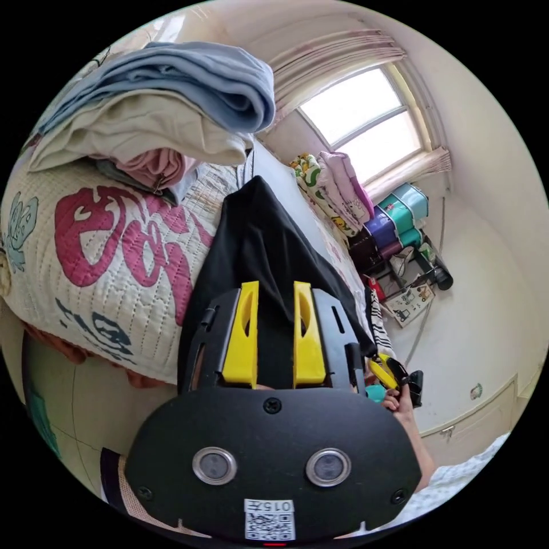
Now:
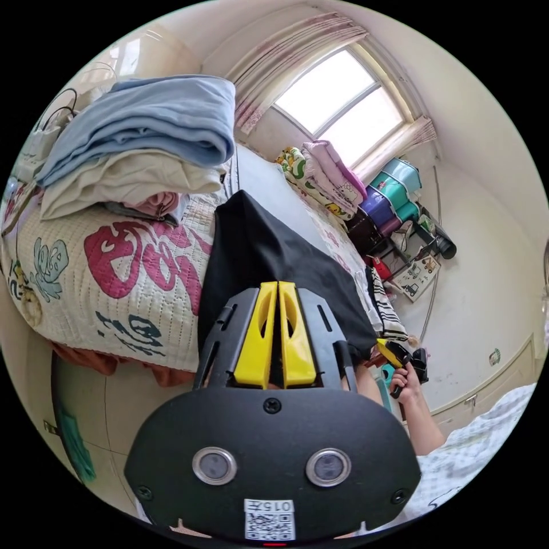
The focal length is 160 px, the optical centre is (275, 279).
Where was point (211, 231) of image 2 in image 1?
[216, 221]
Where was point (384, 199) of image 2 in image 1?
[389, 221]
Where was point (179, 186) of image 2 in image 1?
[190, 144]
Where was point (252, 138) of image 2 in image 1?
[270, 137]
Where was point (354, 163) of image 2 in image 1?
[365, 182]
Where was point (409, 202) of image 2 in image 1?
[414, 228]
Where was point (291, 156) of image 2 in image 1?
[306, 162]
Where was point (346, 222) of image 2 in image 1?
[349, 239]
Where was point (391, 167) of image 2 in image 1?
[401, 191]
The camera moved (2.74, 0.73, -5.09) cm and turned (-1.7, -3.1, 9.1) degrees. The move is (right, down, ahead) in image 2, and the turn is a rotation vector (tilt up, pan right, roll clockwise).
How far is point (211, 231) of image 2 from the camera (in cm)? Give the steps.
Match in image 1: (216, 221)
Lens distortion: small
Corrected for the turn = (216, 221) rotated by (1.7, 3.1, -9.1) degrees = (216, 226)
Parallax in x = 216 - 211 = 5 px, too small to triangulate
Estimated depth ≈ 30.5 cm
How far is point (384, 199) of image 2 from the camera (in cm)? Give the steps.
Match in image 1: (389, 221)
Lens distortion: too large to triangulate
Estimated depth ≈ 162.7 cm
